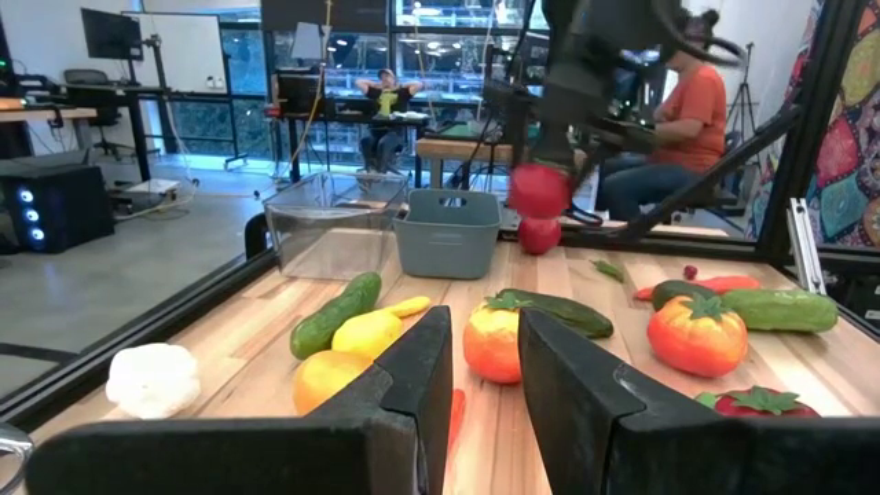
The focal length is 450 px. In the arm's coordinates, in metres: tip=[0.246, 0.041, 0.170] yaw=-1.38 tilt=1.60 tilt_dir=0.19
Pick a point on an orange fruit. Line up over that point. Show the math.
Orange fruit: at (332, 369)
Where the gripper would land: below the picture
Offset right in the picture ≈ -0.083 m
Offset up in the picture ≈ 0.175 m
Picture right, in the arm's axes = (cos(yaw), sin(yaw)) = (cos(-1.38), sin(-1.38)) = (0.190, -0.982)
Picture up, in the arm's axes = (-sin(yaw), cos(yaw)) = (0.982, 0.190)
Move = offset right · picture right + offset up · picture up = -0.083 · (0.190, -0.982) + 0.175 · (0.982, 0.190) = (0.156, 0.115) m
Goal = tip + move = (0.246, 0.041) + (0.156, 0.115) = (0.402, 0.156) m
Distance to move = √(0.156² + 0.115²) = 0.194 m
Lined up before the move (within 0.02 m)? 0.194 ≥ 0.02, so no
